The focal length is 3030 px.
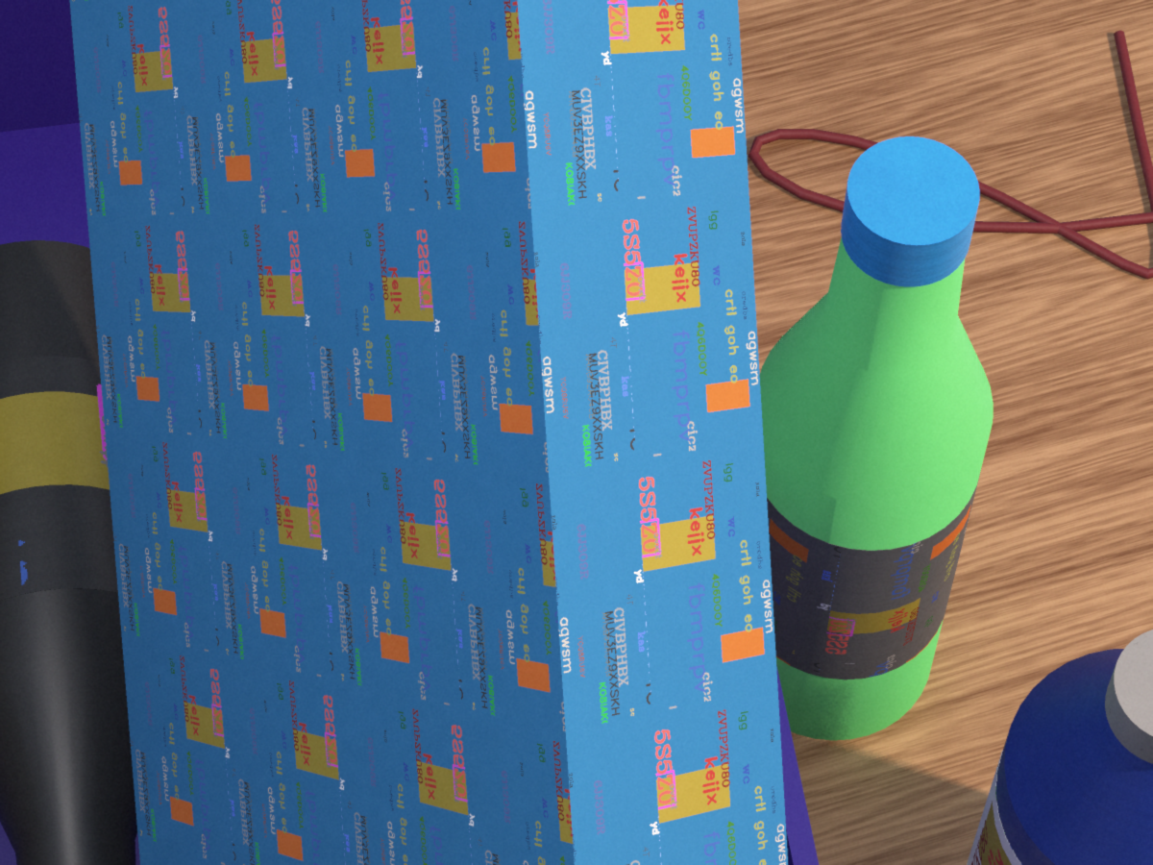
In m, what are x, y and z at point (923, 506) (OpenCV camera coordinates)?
(0.087, 0.018, 0.755)

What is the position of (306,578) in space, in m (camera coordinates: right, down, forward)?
(-0.062, 0.034, 0.701)

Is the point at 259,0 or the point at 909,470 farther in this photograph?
the point at 909,470

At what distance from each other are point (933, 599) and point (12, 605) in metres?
0.25

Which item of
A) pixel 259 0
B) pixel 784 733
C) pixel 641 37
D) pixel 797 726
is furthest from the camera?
pixel 797 726

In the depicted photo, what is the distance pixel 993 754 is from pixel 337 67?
1.040 feet

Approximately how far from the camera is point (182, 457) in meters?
0.74

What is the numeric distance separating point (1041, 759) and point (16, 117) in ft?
1.36

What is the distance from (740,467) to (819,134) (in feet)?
1.14

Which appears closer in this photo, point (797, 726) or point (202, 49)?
point (202, 49)

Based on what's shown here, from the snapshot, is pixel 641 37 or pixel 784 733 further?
pixel 784 733

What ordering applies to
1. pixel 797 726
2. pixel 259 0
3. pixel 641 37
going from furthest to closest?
pixel 797 726 > pixel 259 0 > pixel 641 37

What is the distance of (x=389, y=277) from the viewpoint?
2.157 feet

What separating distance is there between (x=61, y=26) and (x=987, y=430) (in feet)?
1.10

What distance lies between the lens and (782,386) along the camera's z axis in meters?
0.75

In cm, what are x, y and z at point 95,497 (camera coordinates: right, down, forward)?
(-13.3, 1.8, 84.0)

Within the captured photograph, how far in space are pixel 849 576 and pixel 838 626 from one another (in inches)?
1.13

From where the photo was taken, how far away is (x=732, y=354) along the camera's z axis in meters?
0.64

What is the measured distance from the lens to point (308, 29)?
673mm

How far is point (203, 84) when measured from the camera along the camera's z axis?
71.4 cm

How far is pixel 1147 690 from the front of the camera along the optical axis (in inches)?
27.54

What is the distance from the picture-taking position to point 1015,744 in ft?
2.44

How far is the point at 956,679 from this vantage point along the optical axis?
2.887 ft
